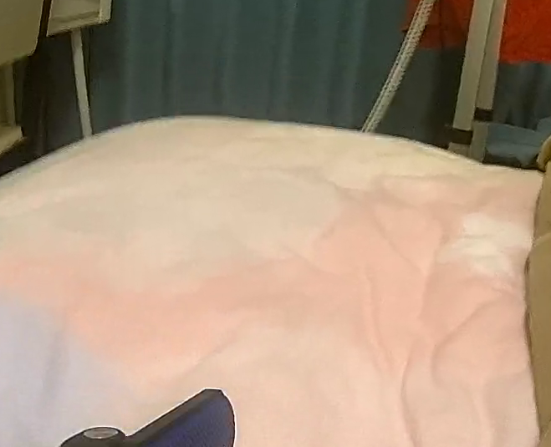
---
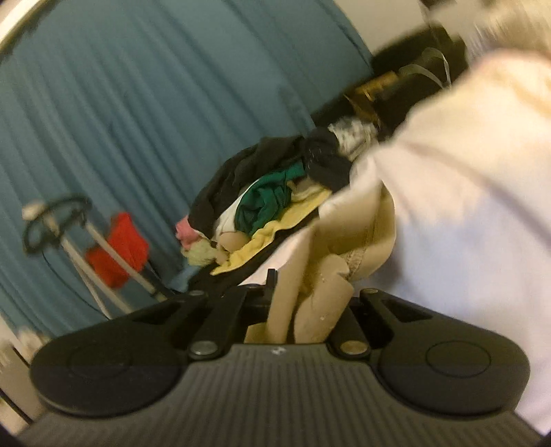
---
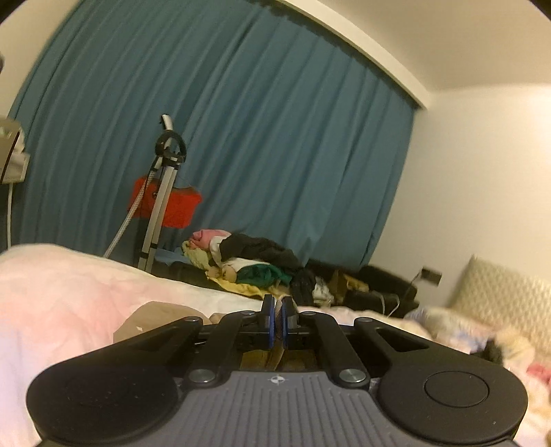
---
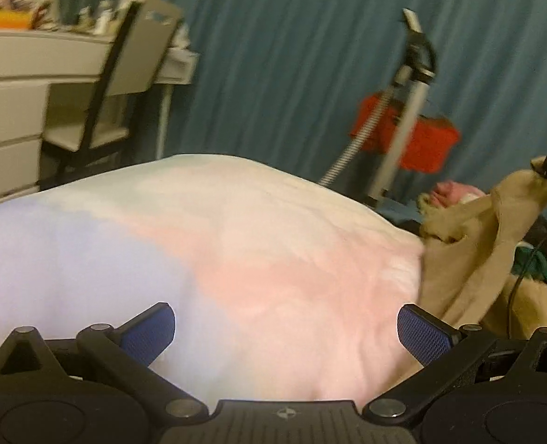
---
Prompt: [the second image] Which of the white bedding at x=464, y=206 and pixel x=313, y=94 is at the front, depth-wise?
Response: the white bedding at x=464, y=206

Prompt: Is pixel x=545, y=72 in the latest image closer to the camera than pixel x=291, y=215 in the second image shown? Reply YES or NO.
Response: NO

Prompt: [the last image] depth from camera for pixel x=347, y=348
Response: around 27.4 cm

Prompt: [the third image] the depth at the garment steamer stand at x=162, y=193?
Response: around 99.3 cm

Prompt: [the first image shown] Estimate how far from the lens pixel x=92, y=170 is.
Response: around 42.3 cm

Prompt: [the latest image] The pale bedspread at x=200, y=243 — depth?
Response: around 32.1 cm

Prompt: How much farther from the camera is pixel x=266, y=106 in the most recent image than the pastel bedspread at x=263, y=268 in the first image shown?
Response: 122.1 cm

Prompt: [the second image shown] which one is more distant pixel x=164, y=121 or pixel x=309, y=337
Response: pixel x=164, y=121

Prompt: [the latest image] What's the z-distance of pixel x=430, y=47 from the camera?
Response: around 97.9 cm

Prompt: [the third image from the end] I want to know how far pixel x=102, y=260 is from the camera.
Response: around 83.2 cm

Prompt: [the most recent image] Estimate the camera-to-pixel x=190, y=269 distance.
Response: around 28.7 cm

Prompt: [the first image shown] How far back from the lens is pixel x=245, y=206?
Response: around 39.2 cm

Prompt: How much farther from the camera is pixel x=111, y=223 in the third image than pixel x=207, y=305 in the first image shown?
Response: 105.4 cm

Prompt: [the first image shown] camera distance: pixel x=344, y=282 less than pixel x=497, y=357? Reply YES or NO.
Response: NO

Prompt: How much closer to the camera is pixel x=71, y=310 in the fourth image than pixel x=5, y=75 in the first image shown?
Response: 113.7 cm

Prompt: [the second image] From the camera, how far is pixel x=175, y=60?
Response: around 103.5 cm

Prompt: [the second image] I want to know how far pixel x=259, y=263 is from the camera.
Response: around 72.9 cm

